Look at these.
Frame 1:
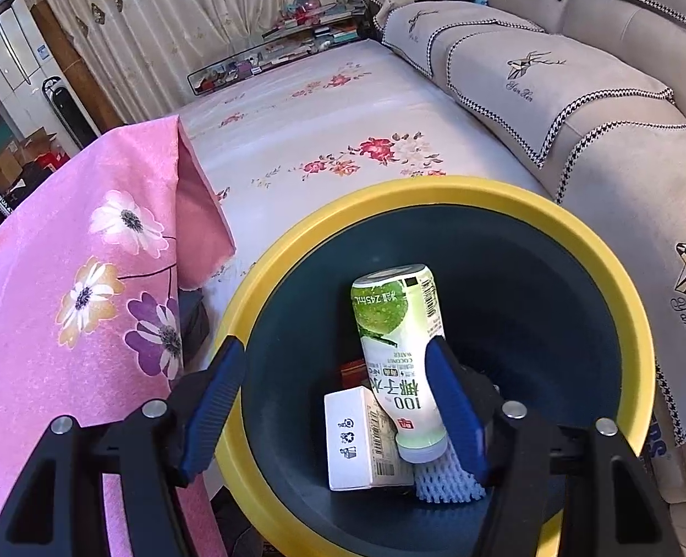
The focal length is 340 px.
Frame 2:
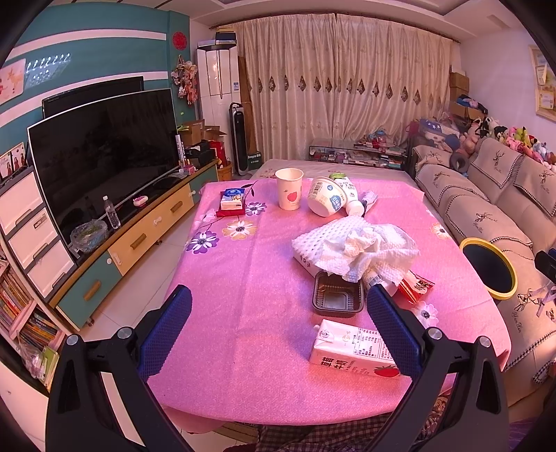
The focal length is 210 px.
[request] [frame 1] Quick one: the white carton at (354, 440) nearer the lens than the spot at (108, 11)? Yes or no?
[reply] yes
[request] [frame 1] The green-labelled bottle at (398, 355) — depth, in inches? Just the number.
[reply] 8.8
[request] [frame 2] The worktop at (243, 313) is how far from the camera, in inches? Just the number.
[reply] 11.3
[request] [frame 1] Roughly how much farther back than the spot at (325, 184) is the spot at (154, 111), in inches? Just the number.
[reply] 48.1
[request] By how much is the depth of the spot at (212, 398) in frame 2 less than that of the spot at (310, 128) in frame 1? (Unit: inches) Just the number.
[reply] 42.0
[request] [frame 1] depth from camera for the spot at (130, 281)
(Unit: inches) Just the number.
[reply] 7.4
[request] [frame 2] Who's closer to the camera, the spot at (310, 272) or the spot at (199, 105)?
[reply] spot at (310, 272)
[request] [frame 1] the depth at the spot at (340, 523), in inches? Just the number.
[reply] 6.2
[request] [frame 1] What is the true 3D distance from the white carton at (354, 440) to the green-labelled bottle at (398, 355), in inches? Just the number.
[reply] 2.6
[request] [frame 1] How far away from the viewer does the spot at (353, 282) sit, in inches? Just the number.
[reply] 9.6
